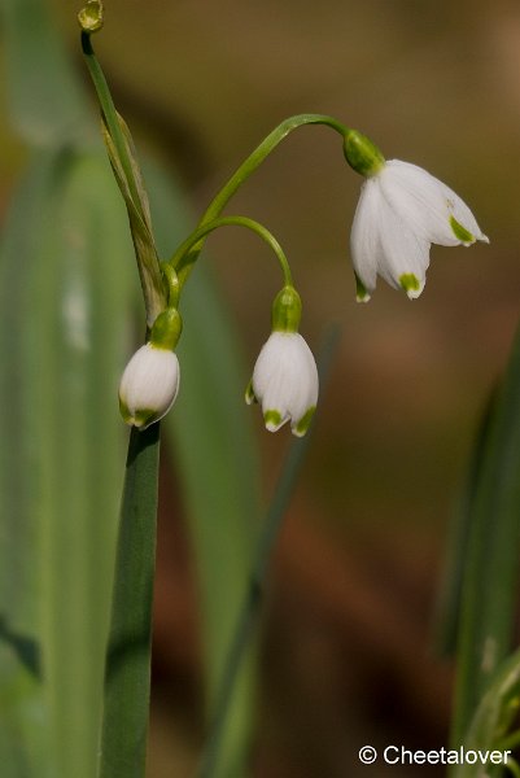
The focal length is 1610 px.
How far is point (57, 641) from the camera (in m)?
0.312
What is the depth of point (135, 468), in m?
0.210
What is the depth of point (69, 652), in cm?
31.1
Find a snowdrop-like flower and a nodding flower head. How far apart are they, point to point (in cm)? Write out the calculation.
Snowdrop-like flower: at (401, 221), depth ≈ 20.8 cm
Nodding flower head: at (285, 370), depth ≈ 20.6 cm
Offset across the image ≈ 2.4 cm
Depth offset = 20.8 - 20.6 = 0.2 cm
Straight-line distance = √(offset across the image² + depth offset²) = √(2.4² + 0.2²) = 2.4 cm
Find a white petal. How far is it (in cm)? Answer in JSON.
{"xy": [367, 235], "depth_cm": 20.9}
